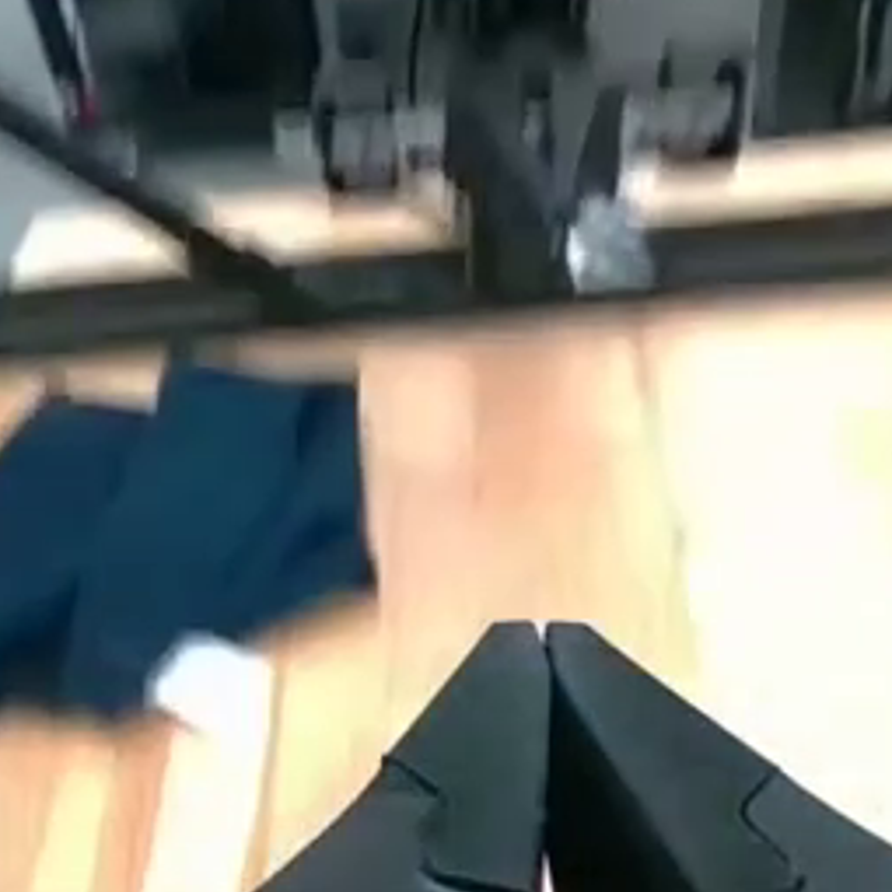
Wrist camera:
**Question:** Which would you need a bigger bag to carry, the small white tag located at (215,676) or the cloth located at (152,529)?
**Answer:** the cloth

**Question:** Suppose the robot's fingers can barely span the small white tag located at (215,676). Would they span the cloth located at (152,529)?
**Answer:** no

